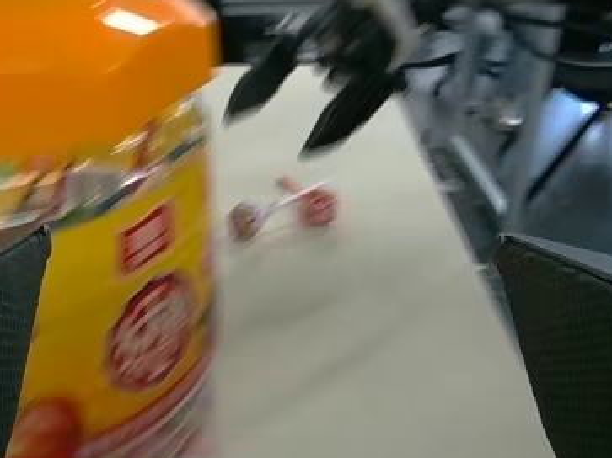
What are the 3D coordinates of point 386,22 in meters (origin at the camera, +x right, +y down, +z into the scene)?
(0.045, -0.118, 0.384)

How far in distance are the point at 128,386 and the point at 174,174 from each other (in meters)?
0.060

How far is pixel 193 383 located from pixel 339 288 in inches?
8.95

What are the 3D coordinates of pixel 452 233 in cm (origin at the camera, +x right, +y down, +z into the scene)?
(10.2, 0.3, 48.5)

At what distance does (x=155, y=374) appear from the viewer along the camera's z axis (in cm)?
18.1

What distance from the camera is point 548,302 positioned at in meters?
0.091

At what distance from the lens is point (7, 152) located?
0.130 meters

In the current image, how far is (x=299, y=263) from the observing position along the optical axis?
446 mm

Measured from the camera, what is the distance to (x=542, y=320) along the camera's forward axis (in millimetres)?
92

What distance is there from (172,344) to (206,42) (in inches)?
3.21

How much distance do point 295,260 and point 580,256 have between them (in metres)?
0.364

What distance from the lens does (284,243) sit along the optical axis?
1.542 feet

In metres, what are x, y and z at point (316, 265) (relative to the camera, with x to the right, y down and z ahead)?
(0.006, 0.024, 0.447)

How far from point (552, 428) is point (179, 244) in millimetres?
106

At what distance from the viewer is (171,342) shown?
0.595 ft

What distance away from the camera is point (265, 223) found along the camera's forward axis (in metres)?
0.493

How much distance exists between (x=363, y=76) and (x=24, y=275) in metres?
0.333

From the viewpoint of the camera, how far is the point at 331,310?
0.401 metres
